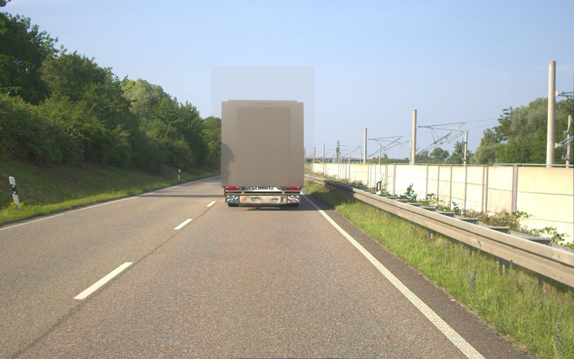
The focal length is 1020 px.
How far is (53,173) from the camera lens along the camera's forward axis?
46.8 metres

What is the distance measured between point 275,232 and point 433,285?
9.13 metres

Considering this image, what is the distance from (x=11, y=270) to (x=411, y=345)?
23.2ft

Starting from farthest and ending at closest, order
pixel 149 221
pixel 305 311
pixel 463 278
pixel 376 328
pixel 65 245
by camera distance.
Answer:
1. pixel 149 221
2. pixel 65 245
3. pixel 463 278
4. pixel 305 311
5. pixel 376 328

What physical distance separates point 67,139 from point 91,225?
36.1 metres

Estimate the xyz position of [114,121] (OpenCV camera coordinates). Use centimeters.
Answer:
(-1262, -398, 7598)

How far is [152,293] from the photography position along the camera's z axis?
1180 cm

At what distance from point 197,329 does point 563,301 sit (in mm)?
3408

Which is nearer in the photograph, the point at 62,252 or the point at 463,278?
the point at 463,278

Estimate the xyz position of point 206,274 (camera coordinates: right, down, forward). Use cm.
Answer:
(-106, 131, 1372)

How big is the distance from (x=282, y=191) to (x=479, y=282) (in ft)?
64.5

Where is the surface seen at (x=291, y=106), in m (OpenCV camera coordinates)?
(0.19, -2.09, 30.93)

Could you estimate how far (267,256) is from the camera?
16219 millimetres

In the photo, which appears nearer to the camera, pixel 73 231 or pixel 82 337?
pixel 82 337

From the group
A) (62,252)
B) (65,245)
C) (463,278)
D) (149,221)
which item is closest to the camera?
(463,278)

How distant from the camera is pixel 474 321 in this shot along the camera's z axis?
32.2 ft

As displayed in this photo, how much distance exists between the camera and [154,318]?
9839mm

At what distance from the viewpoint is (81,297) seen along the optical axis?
11.1 m

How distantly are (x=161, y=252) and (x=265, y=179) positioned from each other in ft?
58.5

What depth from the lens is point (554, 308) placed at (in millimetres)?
9522

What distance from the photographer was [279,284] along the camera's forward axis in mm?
12629

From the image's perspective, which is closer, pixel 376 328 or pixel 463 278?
pixel 376 328

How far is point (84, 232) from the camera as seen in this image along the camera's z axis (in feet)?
68.4
